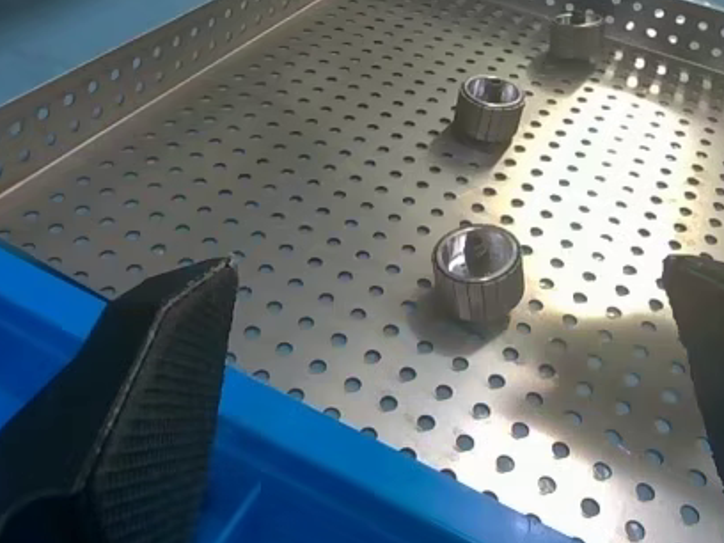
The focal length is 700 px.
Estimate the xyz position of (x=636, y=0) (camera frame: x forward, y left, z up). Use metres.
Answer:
(0.444, -0.183, 0.180)

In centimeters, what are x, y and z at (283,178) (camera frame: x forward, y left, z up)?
(32.9, 3.7, 4.4)

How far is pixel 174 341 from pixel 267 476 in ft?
0.348

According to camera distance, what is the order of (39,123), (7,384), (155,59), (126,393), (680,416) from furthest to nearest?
(155,59) → (39,123) → (680,416) → (7,384) → (126,393)

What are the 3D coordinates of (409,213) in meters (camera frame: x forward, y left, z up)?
(0.318, -0.022, 0.026)

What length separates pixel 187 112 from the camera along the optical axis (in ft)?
1.196

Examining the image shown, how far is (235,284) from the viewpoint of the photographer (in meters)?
0.102

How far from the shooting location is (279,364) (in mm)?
255

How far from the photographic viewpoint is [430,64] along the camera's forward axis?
415 mm

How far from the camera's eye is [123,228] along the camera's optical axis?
0.298 metres

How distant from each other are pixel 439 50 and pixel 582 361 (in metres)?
0.241

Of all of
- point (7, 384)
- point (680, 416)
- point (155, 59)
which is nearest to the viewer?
point (7, 384)

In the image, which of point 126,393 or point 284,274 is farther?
point 284,274

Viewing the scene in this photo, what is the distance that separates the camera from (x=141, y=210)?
307 millimetres

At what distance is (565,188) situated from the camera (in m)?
0.340

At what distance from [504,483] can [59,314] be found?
145 millimetres

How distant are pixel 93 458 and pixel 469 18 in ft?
1.495

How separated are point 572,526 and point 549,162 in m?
0.194

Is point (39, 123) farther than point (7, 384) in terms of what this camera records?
Yes

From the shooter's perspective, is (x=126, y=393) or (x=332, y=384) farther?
(x=332, y=384)

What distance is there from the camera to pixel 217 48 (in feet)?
1.298

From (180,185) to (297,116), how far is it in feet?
0.262

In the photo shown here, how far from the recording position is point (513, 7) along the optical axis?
483mm
